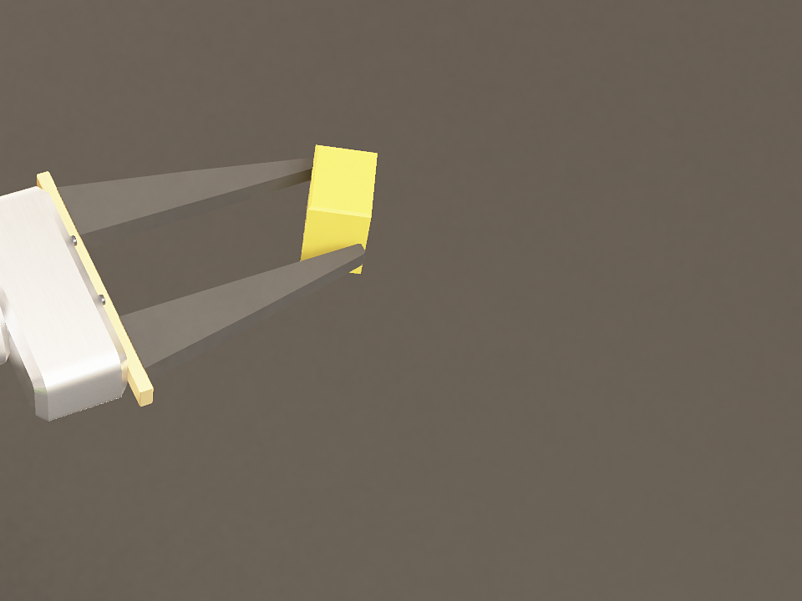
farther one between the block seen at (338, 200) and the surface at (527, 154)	surface at (527, 154)
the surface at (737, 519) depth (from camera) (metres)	2.15
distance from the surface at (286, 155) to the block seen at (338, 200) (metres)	1.69
